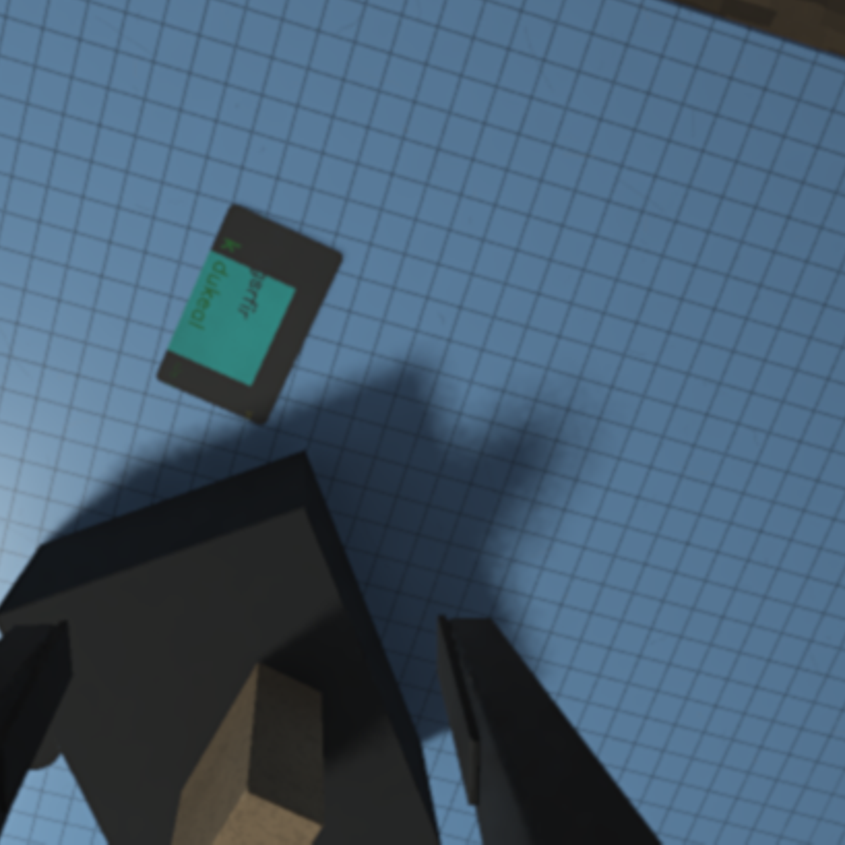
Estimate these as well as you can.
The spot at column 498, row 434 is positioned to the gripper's right.
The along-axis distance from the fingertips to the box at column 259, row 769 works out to 137mm.
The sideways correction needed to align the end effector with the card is 20mm to the left.
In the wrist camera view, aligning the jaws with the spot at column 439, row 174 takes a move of 61mm to the right and 58mm up.
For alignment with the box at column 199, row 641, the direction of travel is left.
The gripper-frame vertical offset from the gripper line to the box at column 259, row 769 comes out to 132mm down.
